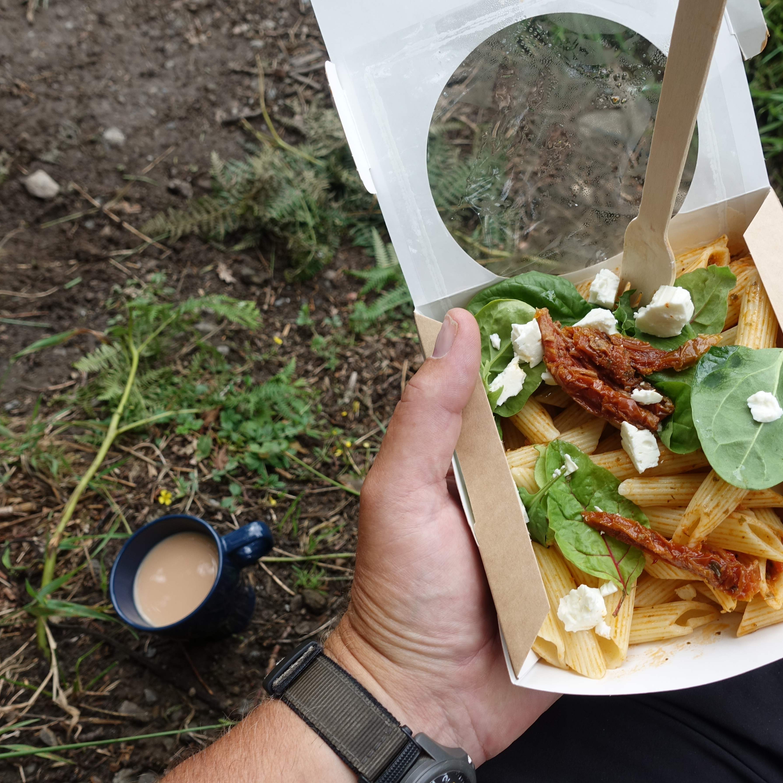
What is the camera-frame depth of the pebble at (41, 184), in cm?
95.0
